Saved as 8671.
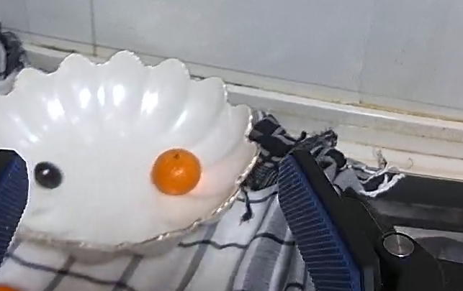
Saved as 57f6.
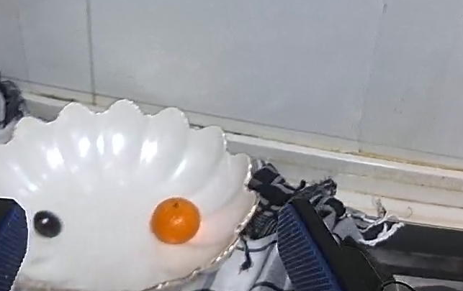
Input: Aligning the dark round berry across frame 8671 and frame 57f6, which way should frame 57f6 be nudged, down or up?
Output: Up.
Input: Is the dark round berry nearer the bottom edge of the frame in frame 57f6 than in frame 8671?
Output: Yes.
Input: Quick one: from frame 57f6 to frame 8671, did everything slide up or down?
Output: Up.
